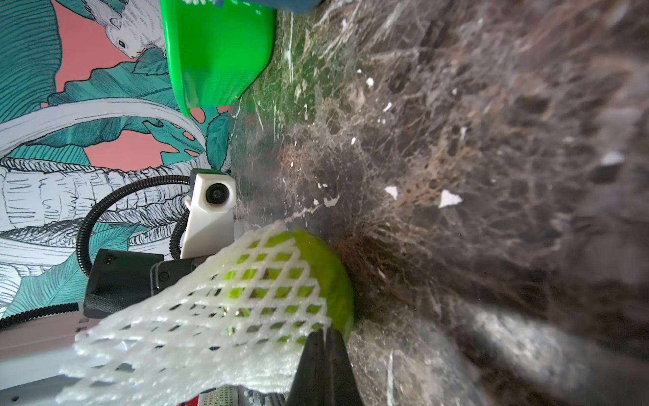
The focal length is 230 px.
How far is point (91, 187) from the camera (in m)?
0.541
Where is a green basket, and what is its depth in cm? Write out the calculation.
Pixel: (219, 40)
Opposite edges: (167, 58), (269, 58)
Apparent size = 269 - 167 = 102 px
True size: about 9.9 cm
Depth = focal length * true size / apparent size = 230 * 9.9 / 102 = 22.3 cm
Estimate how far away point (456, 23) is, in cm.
7.8
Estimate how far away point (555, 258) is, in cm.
6.0
